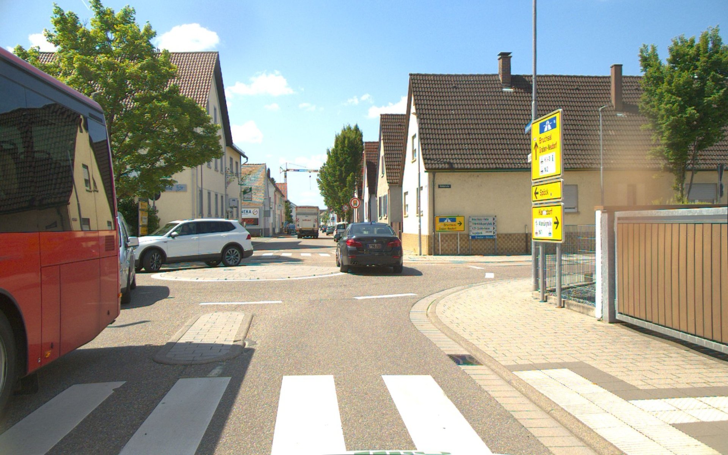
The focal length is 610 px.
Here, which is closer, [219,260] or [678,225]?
[678,225]

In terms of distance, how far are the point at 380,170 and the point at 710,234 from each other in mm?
41037

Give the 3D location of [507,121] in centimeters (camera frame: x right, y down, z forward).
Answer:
(686, -485, 3057)

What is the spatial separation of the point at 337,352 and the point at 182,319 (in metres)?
3.59

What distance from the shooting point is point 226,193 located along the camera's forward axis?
51.2 m

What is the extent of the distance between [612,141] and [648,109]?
8.29 ft

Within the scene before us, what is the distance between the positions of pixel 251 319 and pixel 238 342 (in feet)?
5.63

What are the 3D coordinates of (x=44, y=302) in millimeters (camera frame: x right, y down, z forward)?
(-2904, 668, 5463)

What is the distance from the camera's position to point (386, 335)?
27.8ft

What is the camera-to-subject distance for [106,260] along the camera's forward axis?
282 inches

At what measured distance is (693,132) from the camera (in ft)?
85.6

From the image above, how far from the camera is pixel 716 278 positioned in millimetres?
6893

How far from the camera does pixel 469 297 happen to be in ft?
40.5

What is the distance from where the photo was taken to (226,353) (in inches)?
278

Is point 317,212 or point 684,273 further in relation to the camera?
point 317,212

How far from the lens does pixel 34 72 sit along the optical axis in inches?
222

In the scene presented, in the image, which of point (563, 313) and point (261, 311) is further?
point (261, 311)

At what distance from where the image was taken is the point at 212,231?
22.5 metres

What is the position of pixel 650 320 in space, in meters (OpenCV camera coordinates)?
(3.89, 1.28, 8.50)

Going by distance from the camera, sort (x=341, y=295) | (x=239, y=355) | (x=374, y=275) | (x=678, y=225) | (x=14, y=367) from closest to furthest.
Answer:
(x=14, y=367), (x=239, y=355), (x=678, y=225), (x=341, y=295), (x=374, y=275)

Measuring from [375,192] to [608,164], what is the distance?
23.6 m

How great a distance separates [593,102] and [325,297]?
24.4 m

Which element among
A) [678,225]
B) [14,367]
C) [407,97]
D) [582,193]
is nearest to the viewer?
[14,367]
